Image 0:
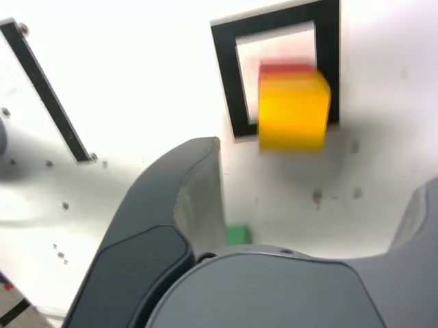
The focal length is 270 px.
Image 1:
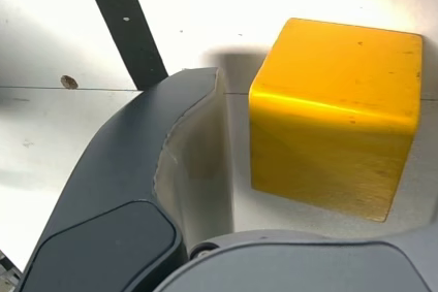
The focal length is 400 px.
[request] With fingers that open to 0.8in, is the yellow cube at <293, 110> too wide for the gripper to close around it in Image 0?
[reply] Yes.
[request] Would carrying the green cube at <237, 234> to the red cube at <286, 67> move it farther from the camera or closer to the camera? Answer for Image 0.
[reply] Closer.
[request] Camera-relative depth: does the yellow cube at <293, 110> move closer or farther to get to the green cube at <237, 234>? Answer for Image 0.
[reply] Farther.
